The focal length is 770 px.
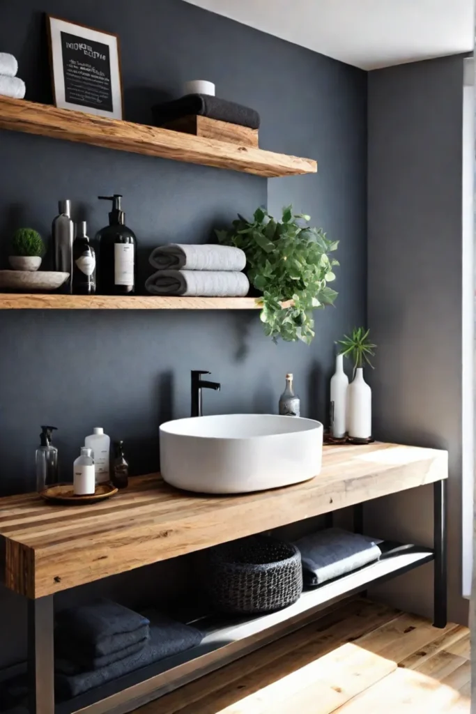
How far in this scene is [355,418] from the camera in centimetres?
320

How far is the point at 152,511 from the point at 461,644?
1611mm

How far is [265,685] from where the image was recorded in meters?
2.68

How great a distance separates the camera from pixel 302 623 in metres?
3.01

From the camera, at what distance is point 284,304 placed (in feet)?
9.15

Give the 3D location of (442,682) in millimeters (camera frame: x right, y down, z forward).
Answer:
(718, 1142, 2695)

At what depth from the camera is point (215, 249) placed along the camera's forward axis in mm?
2576

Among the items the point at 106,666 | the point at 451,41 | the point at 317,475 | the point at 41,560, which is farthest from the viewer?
the point at 451,41

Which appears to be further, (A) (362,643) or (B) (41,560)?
(A) (362,643)

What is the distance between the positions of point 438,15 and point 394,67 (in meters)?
0.62

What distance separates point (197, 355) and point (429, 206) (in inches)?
49.4

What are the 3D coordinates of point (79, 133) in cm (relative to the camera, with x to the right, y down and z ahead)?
(-46, -64, 221)

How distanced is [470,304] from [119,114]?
5.44 feet

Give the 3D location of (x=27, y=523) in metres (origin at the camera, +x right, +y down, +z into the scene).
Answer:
(-0.53, 0.42, 1.94)

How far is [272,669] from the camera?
2.80m

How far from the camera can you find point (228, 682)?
106 inches

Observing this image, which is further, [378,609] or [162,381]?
[378,609]

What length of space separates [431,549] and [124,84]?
2167mm

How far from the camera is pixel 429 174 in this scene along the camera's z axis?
129 inches

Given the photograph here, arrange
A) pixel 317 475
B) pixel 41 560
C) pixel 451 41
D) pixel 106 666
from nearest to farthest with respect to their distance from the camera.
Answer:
pixel 41 560 < pixel 106 666 < pixel 317 475 < pixel 451 41

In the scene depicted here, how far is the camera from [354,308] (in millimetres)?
3480

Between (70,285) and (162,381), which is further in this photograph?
(162,381)

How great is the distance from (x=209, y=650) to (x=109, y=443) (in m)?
0.68
